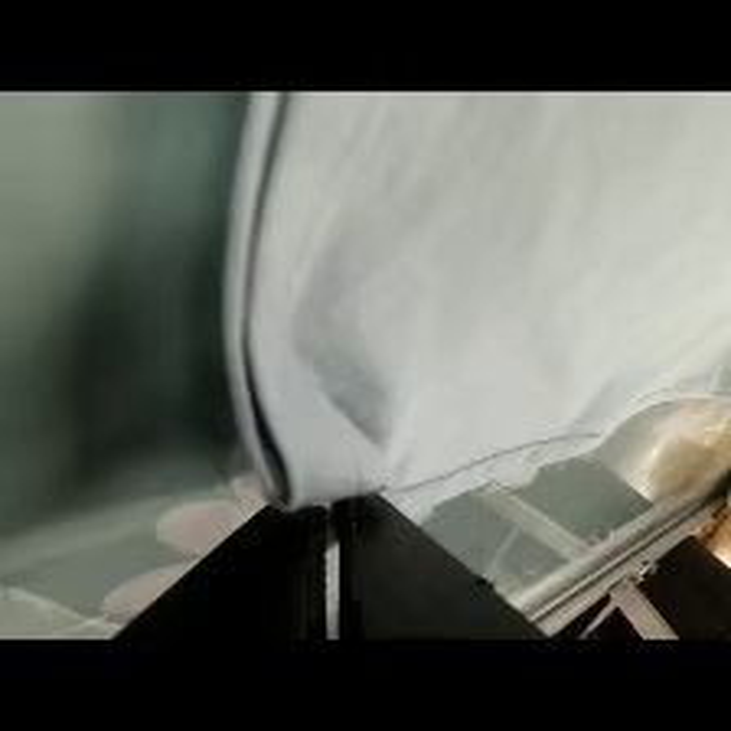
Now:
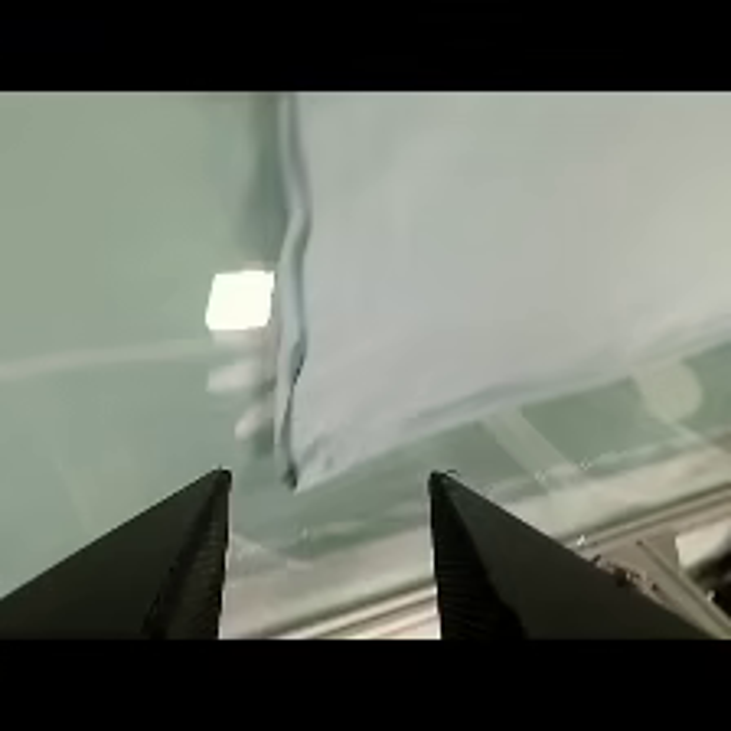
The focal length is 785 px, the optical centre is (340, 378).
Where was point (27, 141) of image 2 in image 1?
out of view
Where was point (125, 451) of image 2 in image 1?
out of view
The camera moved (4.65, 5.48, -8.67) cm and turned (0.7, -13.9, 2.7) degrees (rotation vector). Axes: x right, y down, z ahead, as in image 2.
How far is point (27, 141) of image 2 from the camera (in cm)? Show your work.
Match in image 1: out of view, so can't triangulate
Depth ≈ 19.1 cm
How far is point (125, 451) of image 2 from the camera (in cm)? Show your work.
Match in image 1: out of view, so can't triangulate
Depth ≈ 26.2 cm
